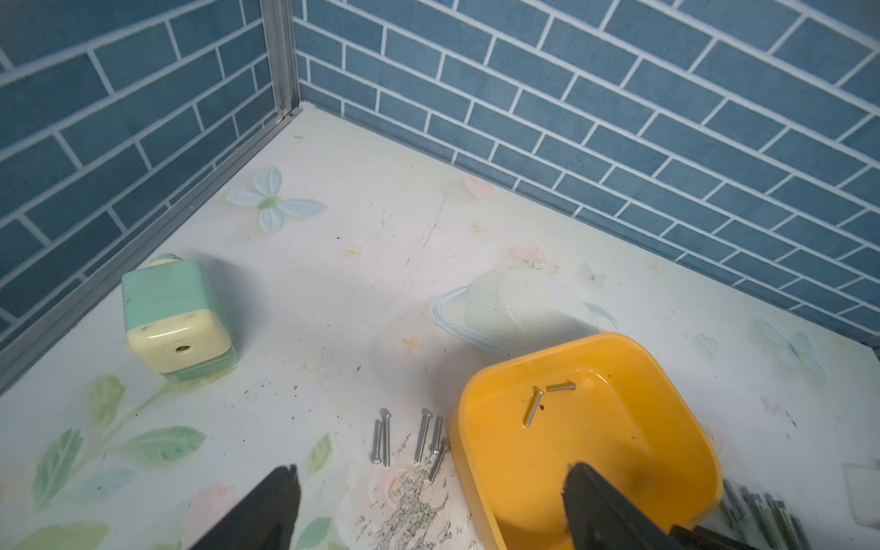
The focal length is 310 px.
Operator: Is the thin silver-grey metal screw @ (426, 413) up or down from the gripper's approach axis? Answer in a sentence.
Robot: For pointing at the thin silver-grey metal screw @ (426, 413), the required vertical shift in the tool frame is down.
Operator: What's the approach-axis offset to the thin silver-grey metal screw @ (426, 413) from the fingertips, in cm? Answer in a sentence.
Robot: Depth-wise, along the approach, the thin silver-grey metal screw @ (426, 413) lies in front of the fingers by 16.4 cm.
